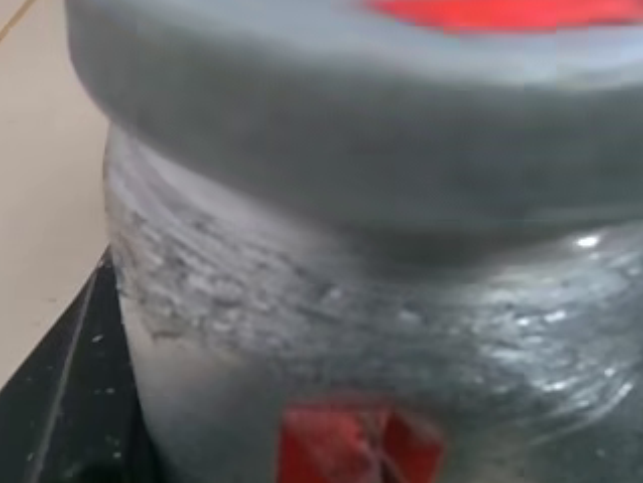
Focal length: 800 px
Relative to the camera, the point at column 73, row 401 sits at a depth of 63 mm.
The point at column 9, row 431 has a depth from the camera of 61 mm.
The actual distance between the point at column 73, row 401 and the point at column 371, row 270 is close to 27 mm.
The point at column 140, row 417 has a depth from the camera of 63 mm.
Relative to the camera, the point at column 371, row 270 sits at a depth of 53 mm.
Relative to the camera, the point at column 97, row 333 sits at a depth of 70 mm.
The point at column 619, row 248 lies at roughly 55 mm from the camera.
